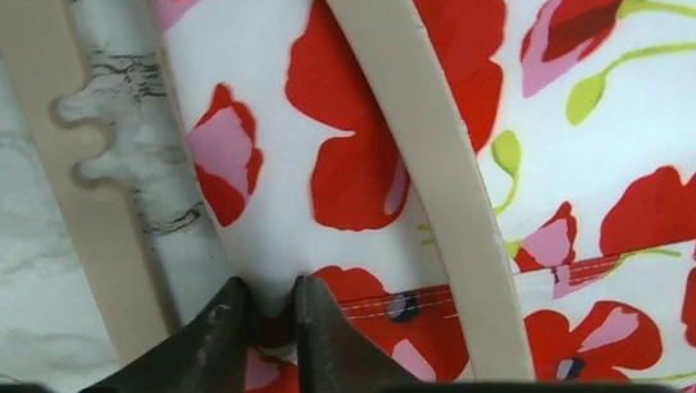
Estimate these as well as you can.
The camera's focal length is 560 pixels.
**Question:** Between the spot at pixel (230, 123) and the spot at pixel (510, 339), which is at greater depth?
**Answer:** spot at pixel (510, 339)

**Question:** Is the spot at pixel (517, 19) at a shallower depth than the spot at pixel (227, 343)? Reply YES or NO.
**Answer:** NO

**Question:** Of the spot at pixel (663, 232) and the spot at pixel (472, 81), which sits deeper in the scene?
**Answer:** spot at pixel (663, 232)

